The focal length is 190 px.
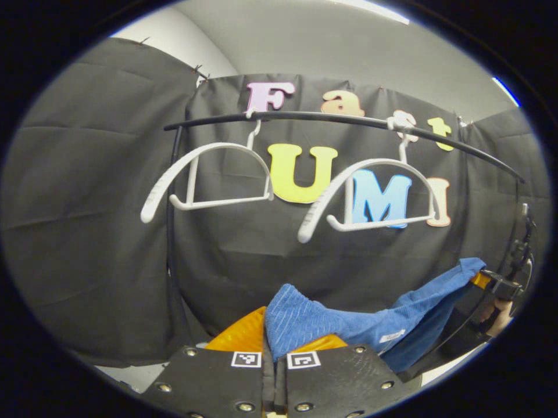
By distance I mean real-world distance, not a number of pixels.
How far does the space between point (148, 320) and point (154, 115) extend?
1287mm

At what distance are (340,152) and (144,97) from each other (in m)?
1.160

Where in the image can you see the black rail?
[332,119]

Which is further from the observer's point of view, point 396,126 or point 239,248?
point 239,248

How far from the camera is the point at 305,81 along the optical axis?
35.92 inches

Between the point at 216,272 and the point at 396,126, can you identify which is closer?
the point at 396,126

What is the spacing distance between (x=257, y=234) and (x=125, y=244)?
26.09 inches

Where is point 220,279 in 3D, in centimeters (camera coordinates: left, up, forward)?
(30.8, -42.6, 88.5)

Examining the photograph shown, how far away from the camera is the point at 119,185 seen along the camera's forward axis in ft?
2.033

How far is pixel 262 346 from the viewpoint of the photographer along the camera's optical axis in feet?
0.259

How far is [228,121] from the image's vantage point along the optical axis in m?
0.331

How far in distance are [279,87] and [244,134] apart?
43.3cm

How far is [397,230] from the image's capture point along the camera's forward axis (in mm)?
813

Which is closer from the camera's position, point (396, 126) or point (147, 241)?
point (396, 126)

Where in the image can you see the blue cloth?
(309, 322)

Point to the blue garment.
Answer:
(332,322)

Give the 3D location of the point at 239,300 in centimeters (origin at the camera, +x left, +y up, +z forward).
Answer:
(20.9, -56.1, 87.4)

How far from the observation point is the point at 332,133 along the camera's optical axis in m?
0.896

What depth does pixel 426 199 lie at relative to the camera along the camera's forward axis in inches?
31.72

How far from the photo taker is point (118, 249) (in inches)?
23.69
